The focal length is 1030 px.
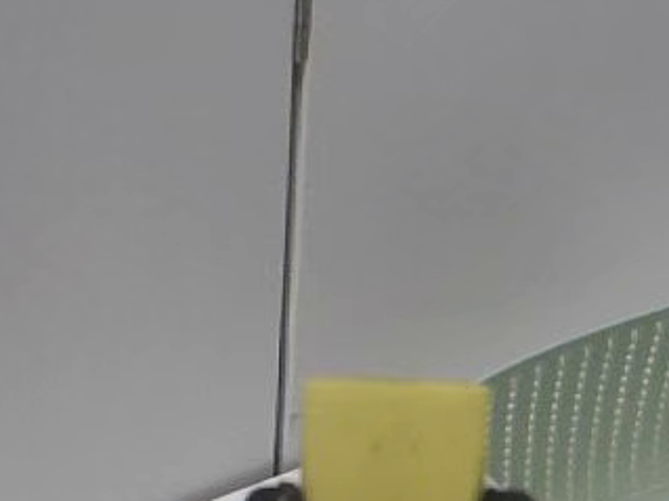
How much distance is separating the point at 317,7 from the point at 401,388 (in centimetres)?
23.1

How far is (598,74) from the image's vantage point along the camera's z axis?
408 mm

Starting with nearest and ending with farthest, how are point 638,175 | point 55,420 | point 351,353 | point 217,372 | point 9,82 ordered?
1. point 9,82
2. point 55,420
3. point 217,372
4. point 351,353
5. point 638,175

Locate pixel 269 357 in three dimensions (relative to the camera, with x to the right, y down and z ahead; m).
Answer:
(-0.025, 0.041, 0.391)

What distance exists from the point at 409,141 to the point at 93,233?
119 millimetres

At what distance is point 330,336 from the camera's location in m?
0.40

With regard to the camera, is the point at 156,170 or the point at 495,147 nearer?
the point at 156,170

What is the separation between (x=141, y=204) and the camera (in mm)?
327

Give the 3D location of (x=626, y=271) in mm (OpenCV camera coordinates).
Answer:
(139, 10, 489)

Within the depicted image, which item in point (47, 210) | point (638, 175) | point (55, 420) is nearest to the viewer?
point (47, 210)

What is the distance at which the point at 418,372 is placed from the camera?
17.46 inches

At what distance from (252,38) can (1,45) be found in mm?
75

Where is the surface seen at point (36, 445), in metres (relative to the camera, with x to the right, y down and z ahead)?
(-0.101, 0.066, 0.351)

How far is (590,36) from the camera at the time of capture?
0.39 metres

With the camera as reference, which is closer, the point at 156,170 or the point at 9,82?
the point at 9,82

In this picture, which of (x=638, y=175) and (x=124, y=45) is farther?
(x=638, y=175)

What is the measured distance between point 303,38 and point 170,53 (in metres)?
0.04

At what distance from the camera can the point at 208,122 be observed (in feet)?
1.07

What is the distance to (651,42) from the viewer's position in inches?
16.31

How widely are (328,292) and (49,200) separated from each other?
0.12m

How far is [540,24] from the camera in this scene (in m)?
0.38

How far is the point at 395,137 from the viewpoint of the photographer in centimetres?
36.8

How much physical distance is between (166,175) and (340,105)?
64 mm
